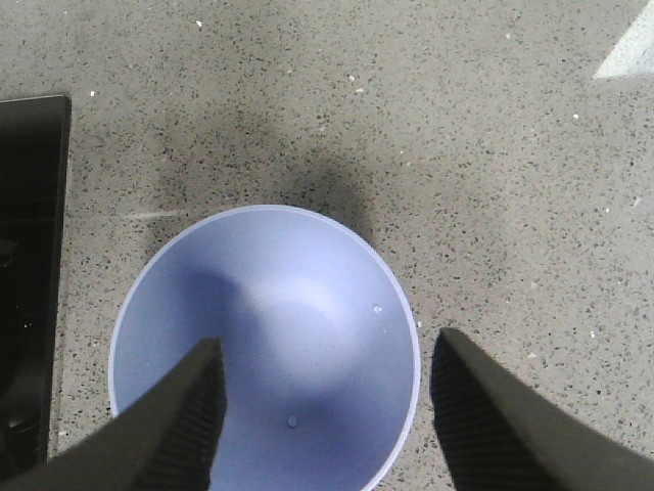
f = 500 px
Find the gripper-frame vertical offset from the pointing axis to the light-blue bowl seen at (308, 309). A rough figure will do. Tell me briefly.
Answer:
It's 3 inches down.
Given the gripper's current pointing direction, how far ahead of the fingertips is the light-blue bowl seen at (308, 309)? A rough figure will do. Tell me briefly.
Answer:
Roughly 6 inches ahead of the tips.
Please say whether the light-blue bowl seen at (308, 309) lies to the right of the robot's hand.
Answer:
No.
